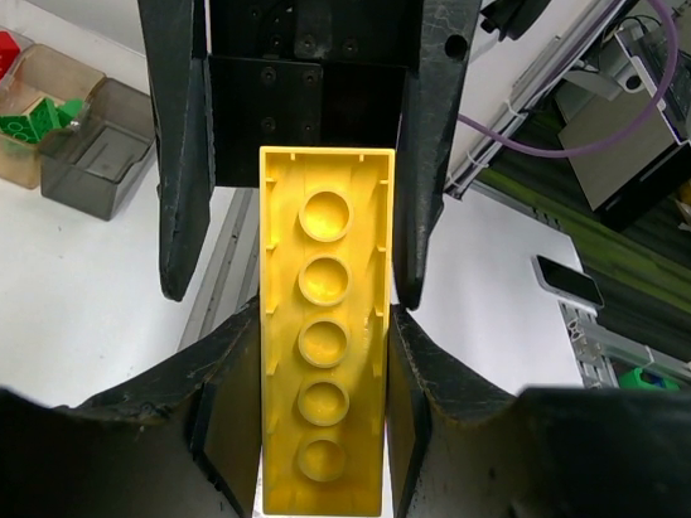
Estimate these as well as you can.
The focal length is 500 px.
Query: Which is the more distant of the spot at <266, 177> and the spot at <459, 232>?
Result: Given the spot at <266, 177> and the spot at <459, 232>, the farther one from the lens is the spot at <459, 232>.
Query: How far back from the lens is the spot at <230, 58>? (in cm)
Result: The estimated depth of the spot at <230, 58> from the camera is 16.3 cm.
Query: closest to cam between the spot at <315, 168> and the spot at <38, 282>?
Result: Checking the spot at <315, 168> against the spot at <38, 282>, the one with less depth is the spot at <315, 168>.
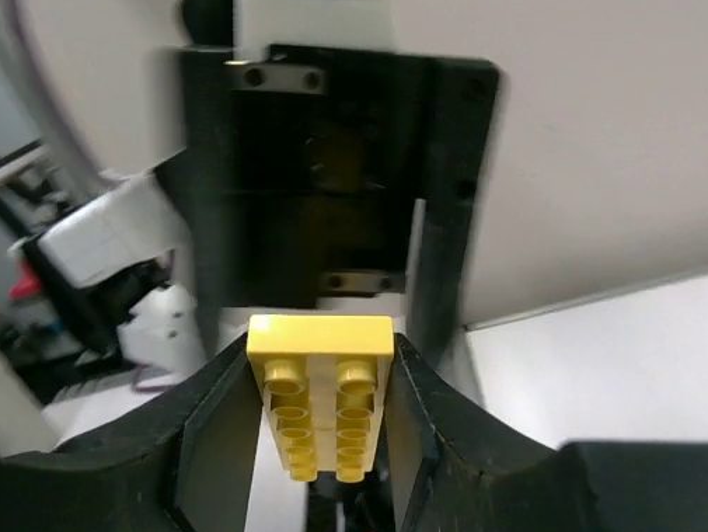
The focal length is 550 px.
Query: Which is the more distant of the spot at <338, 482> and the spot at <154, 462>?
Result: Given the spot at <338, 482> and the spot at <154, 462>, the farther one from the lens is the spot at <338, 482>.
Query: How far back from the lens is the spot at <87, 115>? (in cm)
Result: The estimated depth of the spot at <87, 115> from the camera is 61.4 cm.
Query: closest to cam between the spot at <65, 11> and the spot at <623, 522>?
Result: Checking the spot at <65, 11> against the spot at <623, 522>, the one with less depth is the spot at <623, 522>.
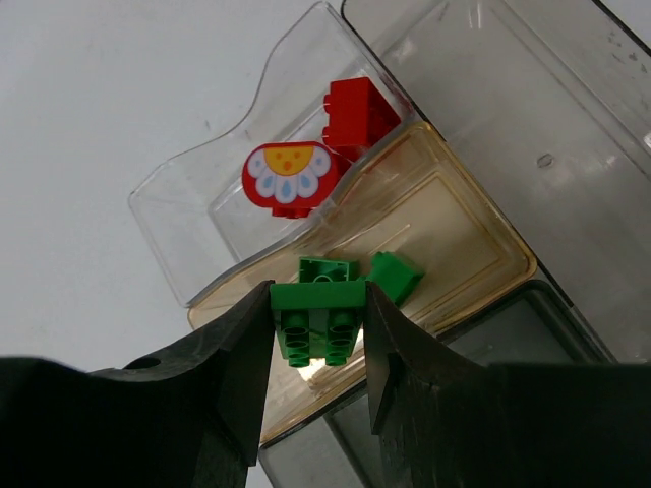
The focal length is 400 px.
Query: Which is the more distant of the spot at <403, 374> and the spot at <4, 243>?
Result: Given the spot at <403, 374> and the spot at <4, 243>, the farther one from the lens is the spot at <4, 243>.
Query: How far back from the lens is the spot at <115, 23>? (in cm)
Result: The estimated depth of the spot at <115, 23> from the camera is 34.1 cm.
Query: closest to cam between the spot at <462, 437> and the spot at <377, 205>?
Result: Checking the spot at <462, 437> against the spot at <377, 205>, the one with less depth is the spot at <462, 437>.
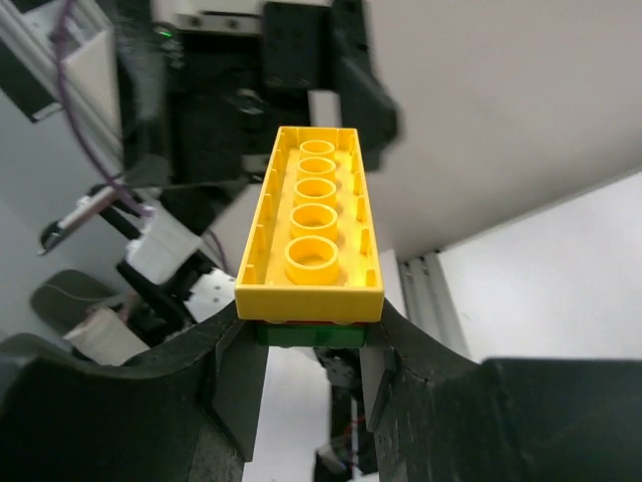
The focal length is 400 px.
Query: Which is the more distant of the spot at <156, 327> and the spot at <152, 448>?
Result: Given the spot at <156, 327> and the spot at <152, 448>, the farther one from the lens is the spot at <156, 327>.
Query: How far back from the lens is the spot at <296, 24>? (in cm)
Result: The estimated depth of the spot at <296, 24> from the camera is 21.9 cm.
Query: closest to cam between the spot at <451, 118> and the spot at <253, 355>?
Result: Checking the spot at <451, 118> against the spot at <253, 355>, the one with less depth is the spot at <253, 355>.
